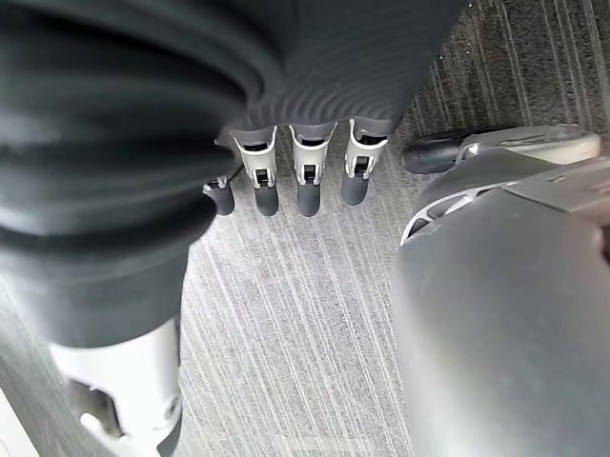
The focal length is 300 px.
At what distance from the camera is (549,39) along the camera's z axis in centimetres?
46.1

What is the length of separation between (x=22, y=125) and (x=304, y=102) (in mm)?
64

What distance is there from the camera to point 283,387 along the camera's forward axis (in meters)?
0.902

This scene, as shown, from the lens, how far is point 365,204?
636 mm

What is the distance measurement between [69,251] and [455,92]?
62.8cm

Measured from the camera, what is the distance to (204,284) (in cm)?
89.4

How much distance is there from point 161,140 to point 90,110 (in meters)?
0.012

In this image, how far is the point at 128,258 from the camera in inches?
2.56

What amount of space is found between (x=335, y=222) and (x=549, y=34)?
1.519ft

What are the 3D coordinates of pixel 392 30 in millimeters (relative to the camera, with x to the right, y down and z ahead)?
(34, -72, 101)

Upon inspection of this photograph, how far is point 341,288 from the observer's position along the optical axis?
2.375 ft

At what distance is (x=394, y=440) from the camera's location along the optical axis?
806 millimetres

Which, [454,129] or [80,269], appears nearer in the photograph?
[80,269]

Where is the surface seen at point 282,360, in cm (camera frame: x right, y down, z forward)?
(-2.5, 33.4, 86.9)

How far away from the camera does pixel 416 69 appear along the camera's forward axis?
0.122 metres

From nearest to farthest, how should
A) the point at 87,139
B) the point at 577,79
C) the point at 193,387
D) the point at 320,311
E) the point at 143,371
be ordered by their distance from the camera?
the point at 87,139, the point at 143,371, the point at 577,79, the point at 320,311, the point at 193,387

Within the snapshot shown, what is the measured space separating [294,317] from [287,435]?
43.9cm

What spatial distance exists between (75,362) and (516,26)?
68.9 cm

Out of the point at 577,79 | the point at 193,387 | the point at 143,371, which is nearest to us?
the point at 143,371

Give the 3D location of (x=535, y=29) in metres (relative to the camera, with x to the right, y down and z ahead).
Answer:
(0.381, -0.336, 0.464)

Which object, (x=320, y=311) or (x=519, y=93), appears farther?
(x=320, y=311)

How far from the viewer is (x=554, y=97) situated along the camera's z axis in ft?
1.579

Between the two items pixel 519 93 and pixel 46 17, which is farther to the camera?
pixel 519 93
